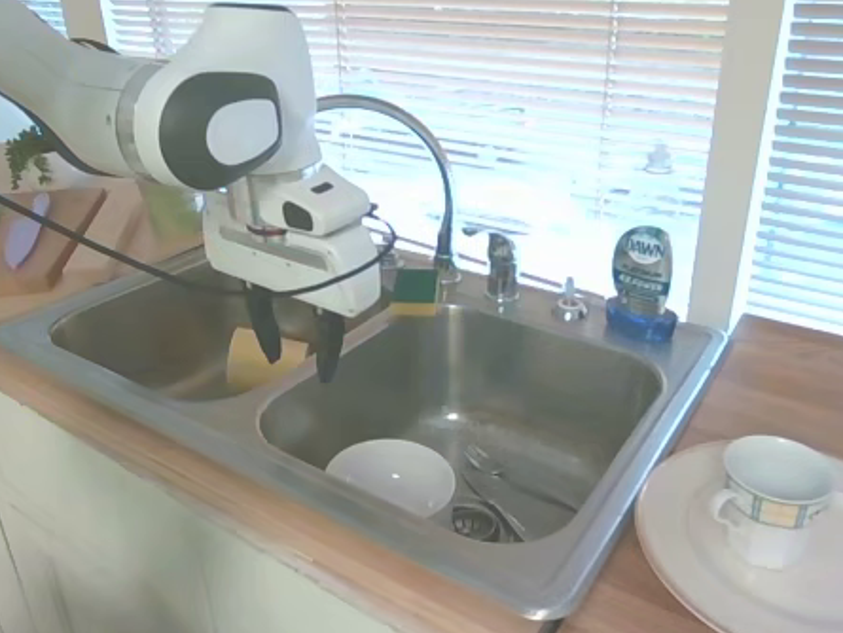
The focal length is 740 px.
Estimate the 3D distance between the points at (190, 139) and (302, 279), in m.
0.19
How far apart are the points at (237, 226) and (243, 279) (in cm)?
6.4
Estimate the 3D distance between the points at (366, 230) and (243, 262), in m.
0.14
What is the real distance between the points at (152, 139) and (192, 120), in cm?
3.2
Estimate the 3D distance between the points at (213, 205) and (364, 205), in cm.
16.6
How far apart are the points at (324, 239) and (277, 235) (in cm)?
5.9
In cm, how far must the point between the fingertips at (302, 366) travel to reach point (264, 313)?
6.6
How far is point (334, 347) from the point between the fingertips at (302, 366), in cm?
6.7
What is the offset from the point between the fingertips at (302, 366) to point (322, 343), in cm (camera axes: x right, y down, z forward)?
2.8, -2.7, -5.6
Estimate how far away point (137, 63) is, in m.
0.56
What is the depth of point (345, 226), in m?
0.62
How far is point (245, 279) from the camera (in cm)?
73.4
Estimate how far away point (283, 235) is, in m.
0.65
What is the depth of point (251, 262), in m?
0.70
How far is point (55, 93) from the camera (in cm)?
55.1
